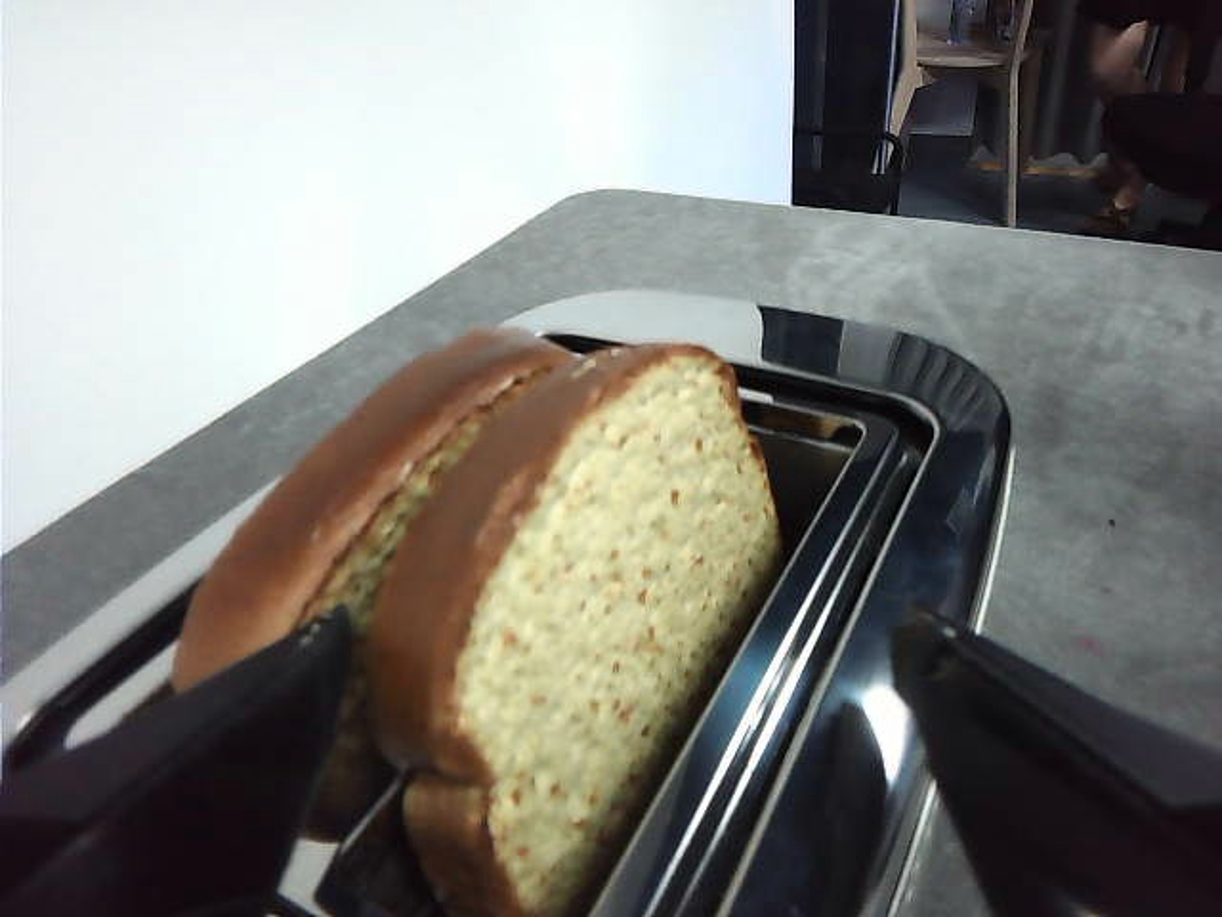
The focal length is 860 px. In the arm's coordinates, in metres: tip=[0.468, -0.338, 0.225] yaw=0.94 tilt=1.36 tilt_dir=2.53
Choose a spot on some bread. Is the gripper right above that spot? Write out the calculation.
Bread: pixel (631, 572)
Going straight down, the gripper lands at: (645, 759)
Error right in the picture ≈ 0.001 m
Error up in the picture ≈ 0.023 m
Picture right, in the arm's axes = (cos(yaw), sin(yaw)) = (cos(0.94), sin(0.94)) = (0.590, 0.808)
Picture up, in the arm's axes = (-sin(yaw), cos(yaw)) = (-0.808, 0.590)
Move = error right × picture right + error up × picture up = 0.001 × (0.590, 0.808) + 0.023 × (-0.808, 0.590) = (-0.018, 0.014) m
Goal = tip + move = (0.468, -0.338) + (-0.018, 0.014) = (0.450, -0.324) m
Length of the move = √((-0.018)² + 0.014²) = 0.023 m
Lined up (within 0.02 m)? 0.023 ≥ 0.02, so no
